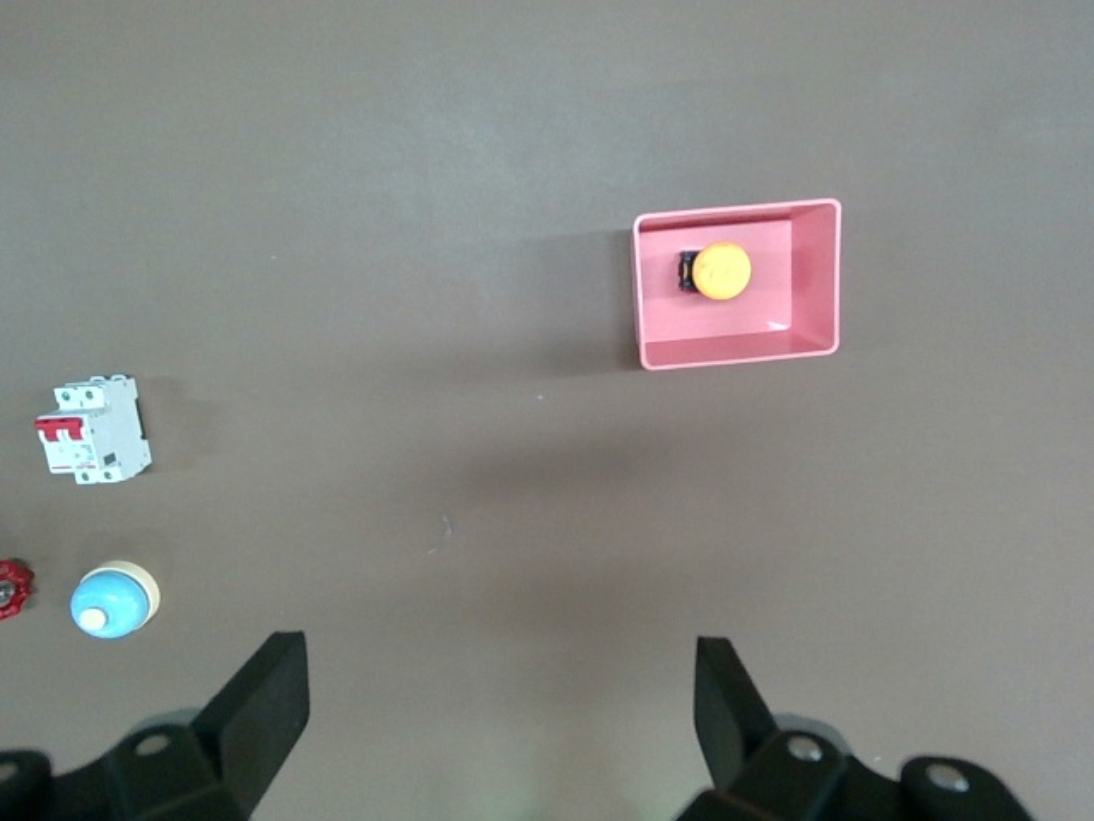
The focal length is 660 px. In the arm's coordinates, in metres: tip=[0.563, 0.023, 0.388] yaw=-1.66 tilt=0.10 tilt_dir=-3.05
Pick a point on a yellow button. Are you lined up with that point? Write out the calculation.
Yellow button: at (720, 269)
Going straight down, the gripper lands at: (524, 385)
Offset right in the picture ~ 0.134 m
Offset up in the picture ~ 0.091 m
Picture right, in the arm's axes = (cos(yaw), sin(yaw)) = (cos(-1.66), sin(-1.66)) = (-0.089, -0.996)
Picture up, in the arm's axes = (-sin(yaw), cos(yaw)) = (0.996, -0.089)
Move = offset right * picture right + offset up * picture up = 0.134 * (-0.089, -0.996) + 0.091 * (0.996, -0.089) = (0.079, -0.142) m
Target = tip + move = (0.563, 0.023) + (0.079, -0.142) = (0.642, -0.119) m
Length of the move = sqrt(0.079**2 + (-0.142)**2) = 0.162 m
Lined up (within 0.02 m)? 0.162 >= 0.02, so no
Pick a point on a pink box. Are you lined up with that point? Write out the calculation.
Pink box: at (783, 317)
Going straight down, the gripper lands at: (524, 385)
Offset right in the picture ~ 0.212 m
Offset up in the picture ~ 0.053 m
Picture right, in the arm's axes = (cos(yaw), sin(yaw)) = (cos(-1.66), sin(-1.66)) = (-0.089, -0.996)
Picture up, in the arm's axes = (-sin(yaw), cos(yaw)) = (0.996, -0.089)
Move = offset right * picture right + offset up * picture up = 0.212 * (-0.089, -0.996) + 0.053 * (0.996, -0.089) = (0.034, -0.216) m
Target = tip + move = (0.563, 0.023) + (0.034, -0.216) = (0.597, -0.193) m
Length of the move = sqrt(0.034**2 + (-0.216)**2) = 0.219 m
Lined up (within 0.02 m)? 0.219 >= 0.02, so no
